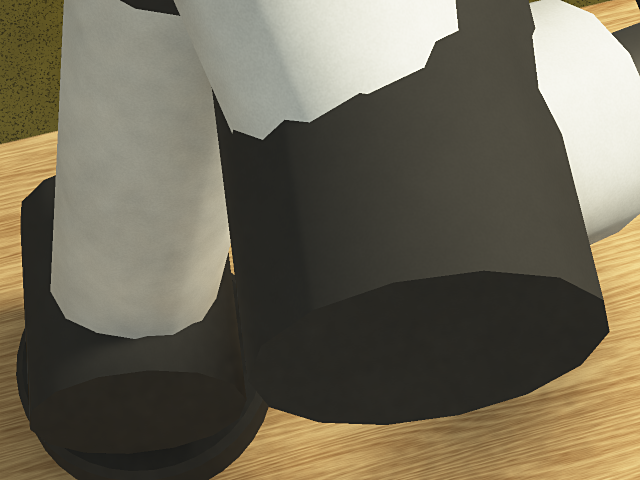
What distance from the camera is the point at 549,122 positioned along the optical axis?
42.7 centimetres

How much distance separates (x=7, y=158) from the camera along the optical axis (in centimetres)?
89.2

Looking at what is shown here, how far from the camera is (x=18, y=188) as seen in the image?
882 mm

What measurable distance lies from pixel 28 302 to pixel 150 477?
0.383ft

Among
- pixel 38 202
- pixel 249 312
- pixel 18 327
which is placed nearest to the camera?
pixel 249 312

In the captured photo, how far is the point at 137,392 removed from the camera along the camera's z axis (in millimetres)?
691

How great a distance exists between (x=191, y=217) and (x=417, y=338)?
0.20m

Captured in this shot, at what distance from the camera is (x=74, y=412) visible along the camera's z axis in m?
0.70

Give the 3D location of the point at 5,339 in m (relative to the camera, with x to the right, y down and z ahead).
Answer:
(-0.178, 0.056, 0.836)

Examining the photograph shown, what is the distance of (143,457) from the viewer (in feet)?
2.51

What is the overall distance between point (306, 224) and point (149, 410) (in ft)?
1.10

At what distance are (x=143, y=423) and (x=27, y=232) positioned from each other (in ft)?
0.36

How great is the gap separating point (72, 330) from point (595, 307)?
0.34m

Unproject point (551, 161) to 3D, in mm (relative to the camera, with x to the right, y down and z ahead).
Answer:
(65, -22, 416)

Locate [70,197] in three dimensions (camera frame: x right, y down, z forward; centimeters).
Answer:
(-10.1, -1.7, 60.0)

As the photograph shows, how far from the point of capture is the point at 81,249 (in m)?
0.63

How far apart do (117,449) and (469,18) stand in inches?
15.67

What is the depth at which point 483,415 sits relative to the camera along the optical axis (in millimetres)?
812

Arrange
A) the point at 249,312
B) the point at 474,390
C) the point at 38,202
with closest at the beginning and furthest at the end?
the point at 249,312 < the point at 474,390 < the point at 38,202

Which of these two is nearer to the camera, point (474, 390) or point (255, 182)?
point (255, 182)

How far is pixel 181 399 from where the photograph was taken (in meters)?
0.71

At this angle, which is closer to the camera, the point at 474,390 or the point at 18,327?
the point at 474,390
